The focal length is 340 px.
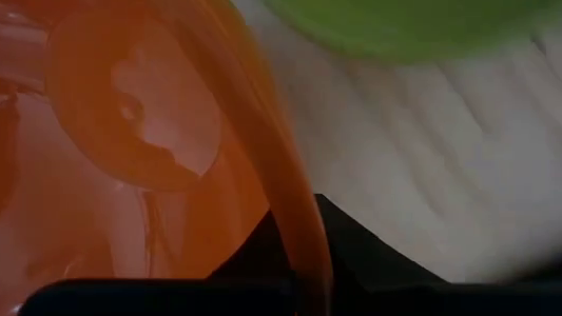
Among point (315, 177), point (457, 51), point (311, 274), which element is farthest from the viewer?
point (315, 177)

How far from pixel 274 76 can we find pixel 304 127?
0.044 m

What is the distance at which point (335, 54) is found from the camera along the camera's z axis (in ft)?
0.789

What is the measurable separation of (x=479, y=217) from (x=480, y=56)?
0.108 m

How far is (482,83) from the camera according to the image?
225mm

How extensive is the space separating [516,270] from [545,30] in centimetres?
15.8

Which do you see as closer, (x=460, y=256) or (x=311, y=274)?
(x=311, y=274)

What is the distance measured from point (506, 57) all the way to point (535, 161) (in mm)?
70

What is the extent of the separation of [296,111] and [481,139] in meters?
0.125

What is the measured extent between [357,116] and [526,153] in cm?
10.9

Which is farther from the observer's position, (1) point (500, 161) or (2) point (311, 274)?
(1) point (500, 161)

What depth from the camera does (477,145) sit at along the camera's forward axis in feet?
0.764

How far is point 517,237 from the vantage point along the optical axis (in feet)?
0.784

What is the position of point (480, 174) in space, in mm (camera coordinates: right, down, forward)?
(133, 11, 236)

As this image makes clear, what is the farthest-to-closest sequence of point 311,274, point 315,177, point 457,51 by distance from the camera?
point 315,177
point 457,51
point 311,274

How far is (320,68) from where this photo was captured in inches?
9.64

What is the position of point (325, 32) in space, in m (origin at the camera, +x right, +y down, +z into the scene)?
(0.031, -0.088, 0.239)

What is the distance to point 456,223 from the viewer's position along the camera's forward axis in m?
0.246

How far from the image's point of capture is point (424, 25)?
0.224m

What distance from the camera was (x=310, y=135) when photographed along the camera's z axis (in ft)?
0.839

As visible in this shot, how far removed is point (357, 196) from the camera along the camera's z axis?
257 millimetres

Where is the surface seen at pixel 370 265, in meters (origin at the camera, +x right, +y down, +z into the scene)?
(0.016, 0.020, 0.064)
